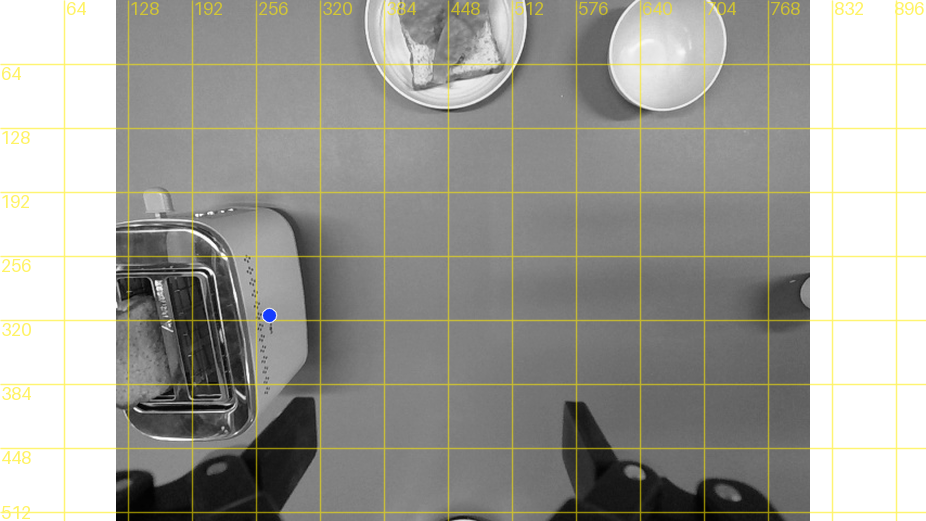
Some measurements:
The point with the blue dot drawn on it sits 39.9cm from the gripper's fingertips.
